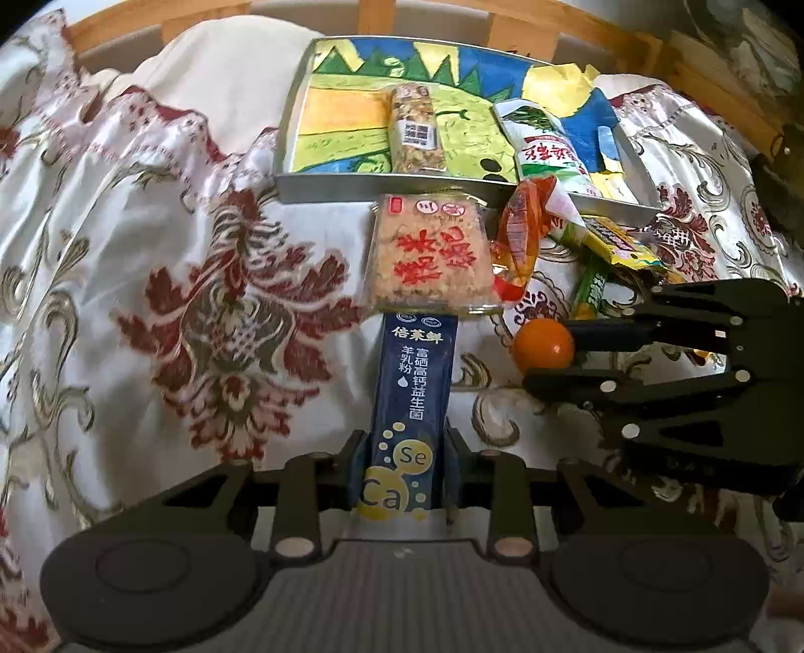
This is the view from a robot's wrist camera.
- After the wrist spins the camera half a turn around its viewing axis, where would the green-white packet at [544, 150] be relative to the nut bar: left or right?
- Left.
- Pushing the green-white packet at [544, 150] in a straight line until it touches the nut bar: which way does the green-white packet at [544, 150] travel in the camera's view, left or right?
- Left.
